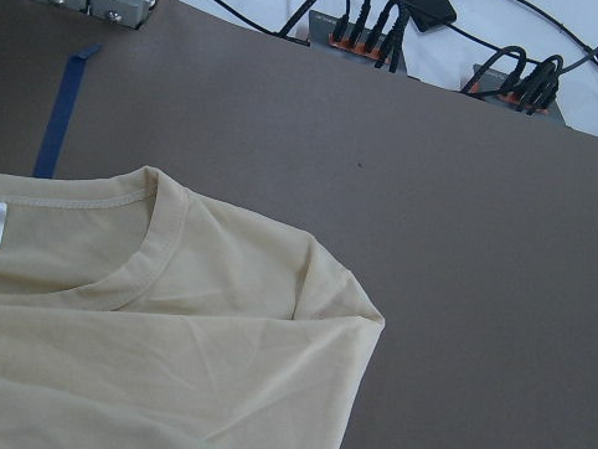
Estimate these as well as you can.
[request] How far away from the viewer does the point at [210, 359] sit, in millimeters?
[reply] 310 millimeters.
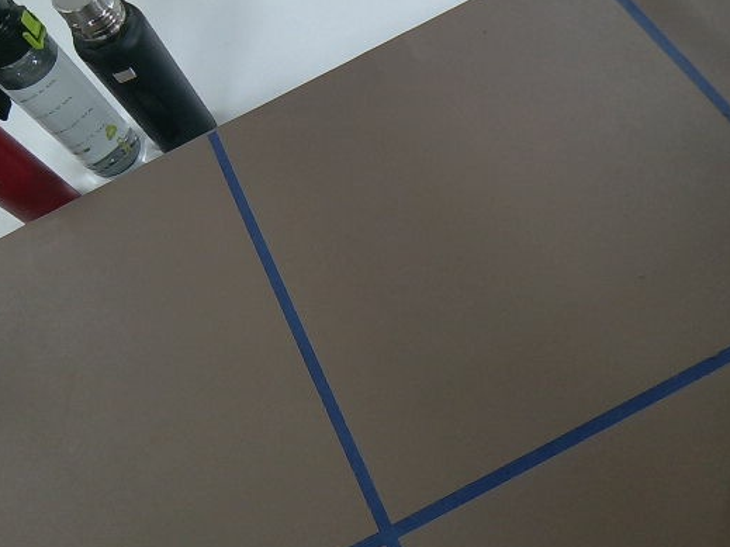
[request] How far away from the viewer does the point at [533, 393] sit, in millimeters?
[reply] 481 millimeters.
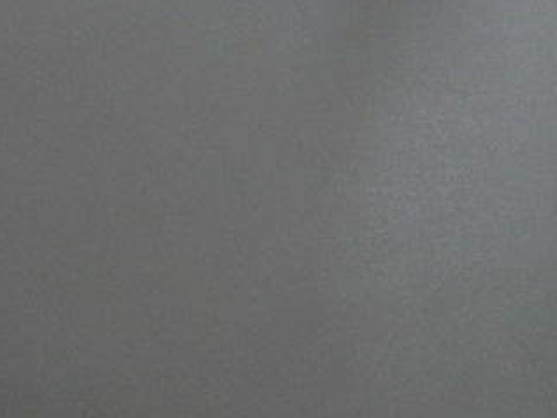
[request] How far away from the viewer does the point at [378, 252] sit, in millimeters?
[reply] 330 millimeters.
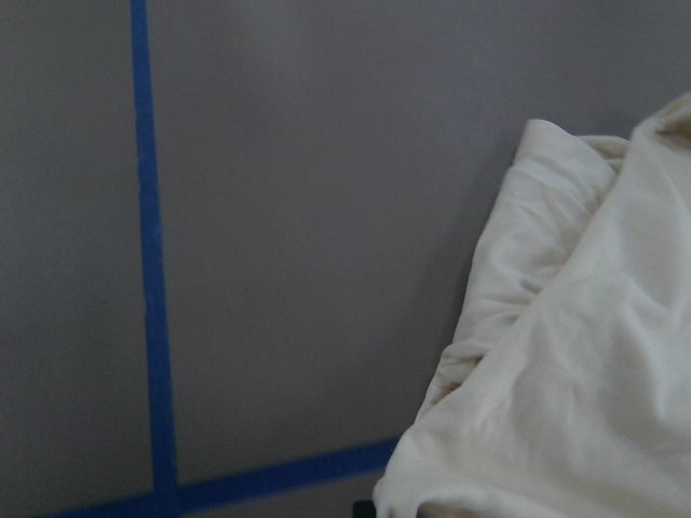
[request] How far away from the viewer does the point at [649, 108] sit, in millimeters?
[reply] 261 millimeters.
